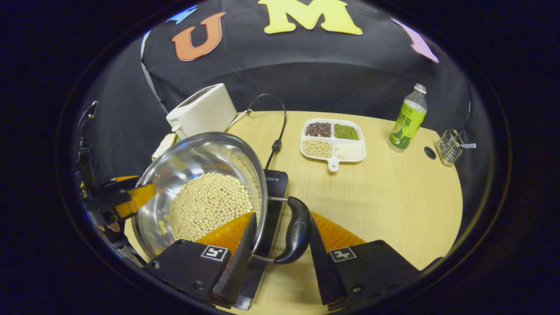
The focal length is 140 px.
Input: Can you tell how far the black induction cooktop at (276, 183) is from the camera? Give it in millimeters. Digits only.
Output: 233
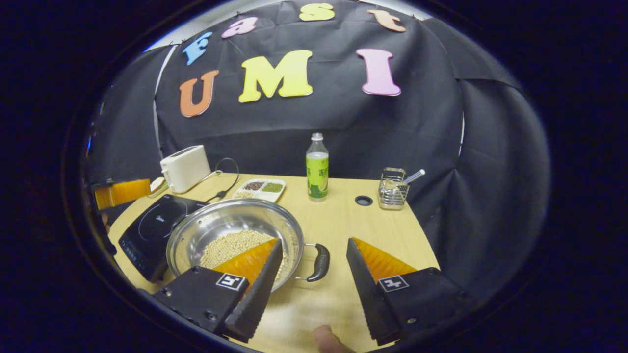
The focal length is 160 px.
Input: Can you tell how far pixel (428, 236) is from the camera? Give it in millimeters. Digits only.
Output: 711
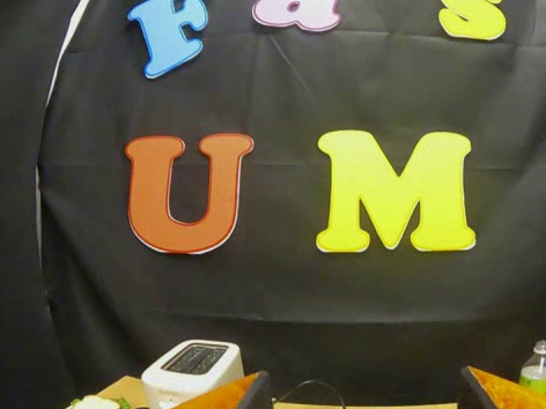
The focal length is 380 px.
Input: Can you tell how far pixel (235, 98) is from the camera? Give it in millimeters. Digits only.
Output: 823
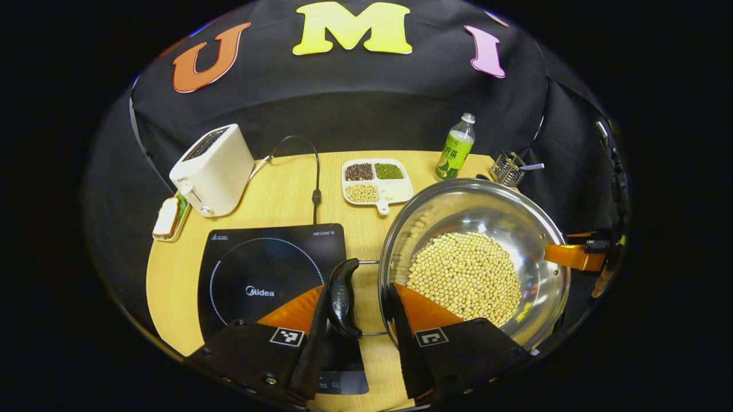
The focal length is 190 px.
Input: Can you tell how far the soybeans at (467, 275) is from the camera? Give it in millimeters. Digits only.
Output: 194
